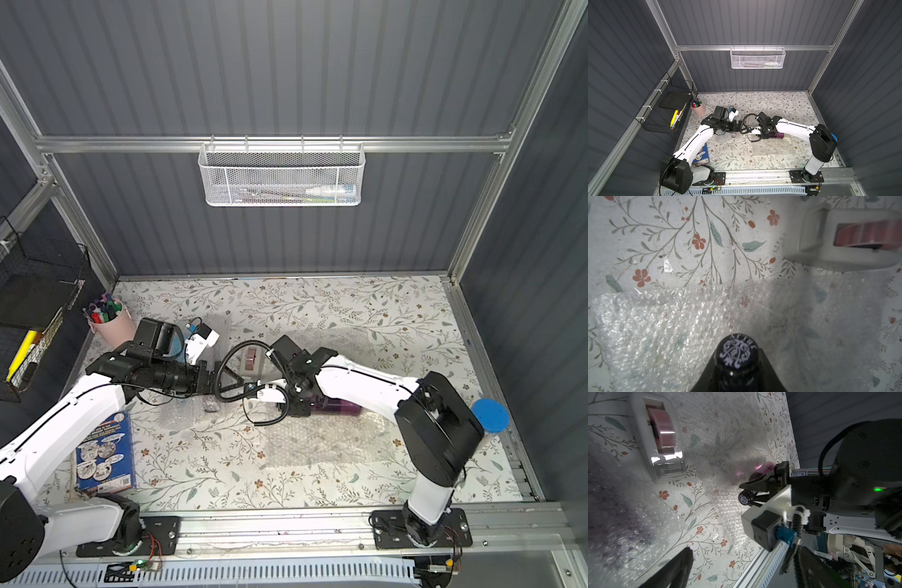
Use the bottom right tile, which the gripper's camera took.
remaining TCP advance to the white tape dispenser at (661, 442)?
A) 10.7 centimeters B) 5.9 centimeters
A)
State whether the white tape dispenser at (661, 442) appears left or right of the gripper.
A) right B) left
B)
